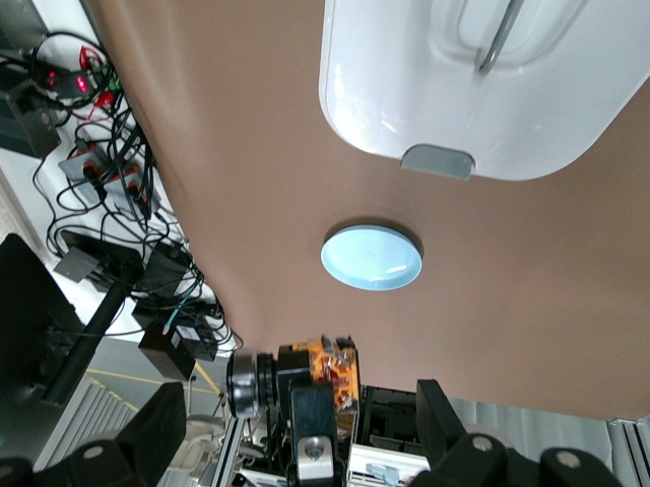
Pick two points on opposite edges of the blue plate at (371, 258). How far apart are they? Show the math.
Actual span: about 18.3 cm
Edge pixels: (321, 258), (420, 258)
Span in pixels = 420 - 321 = 99 px
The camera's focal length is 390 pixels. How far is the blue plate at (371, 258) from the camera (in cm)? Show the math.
Depth = focal length * actual span / span in pixels = 390 * 18.3 / 99 = 72.1 cm
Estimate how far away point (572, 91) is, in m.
0.290
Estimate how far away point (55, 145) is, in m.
0.634
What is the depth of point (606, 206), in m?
0.547
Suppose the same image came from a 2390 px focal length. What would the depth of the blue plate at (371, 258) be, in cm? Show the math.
Depth = focal length * actual span / span in pixels = 2390 * 18.3 / 99 = 441.8 cm
